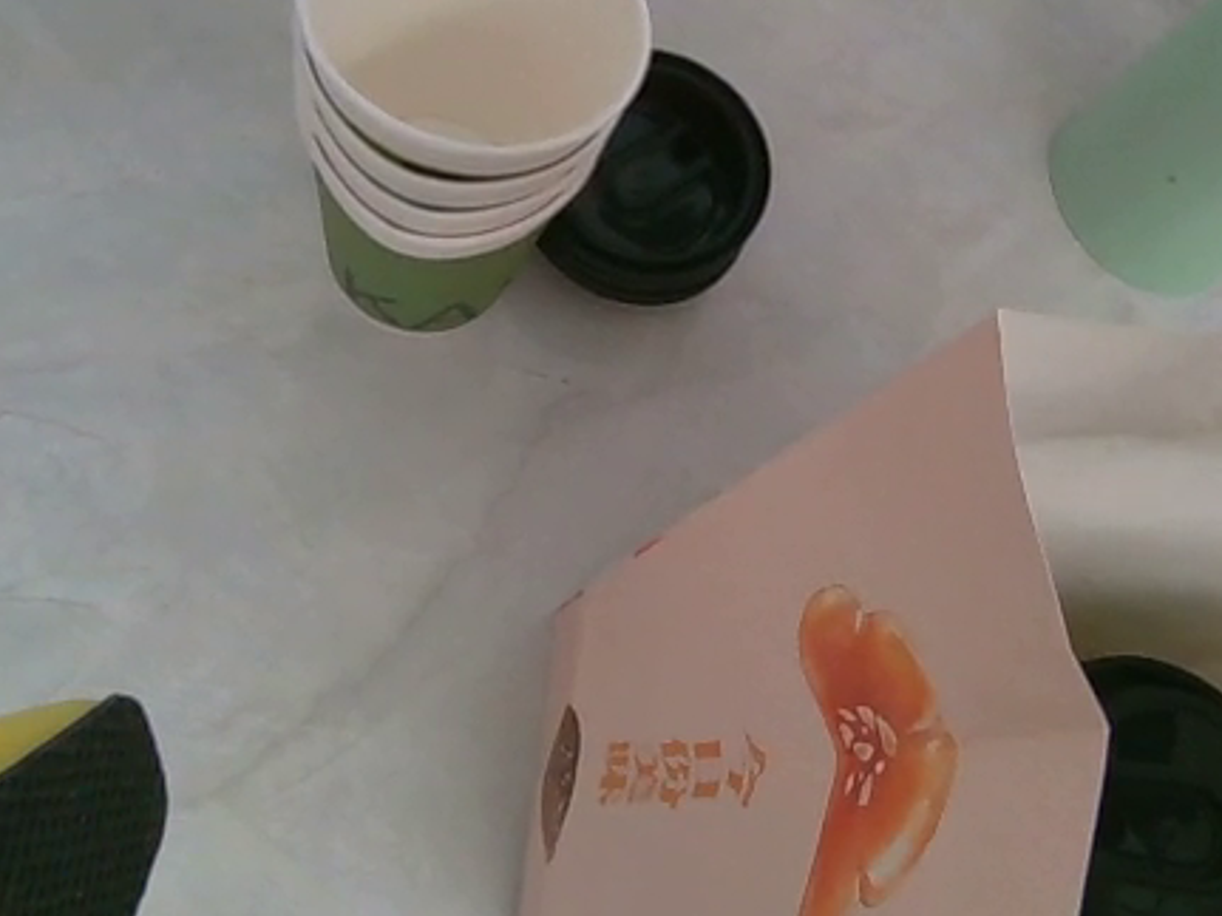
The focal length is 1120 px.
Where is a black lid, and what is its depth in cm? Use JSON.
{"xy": [667, 211], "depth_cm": 42.0}
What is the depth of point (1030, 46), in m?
0.560
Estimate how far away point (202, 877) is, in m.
0.323
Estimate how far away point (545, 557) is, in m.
0.389
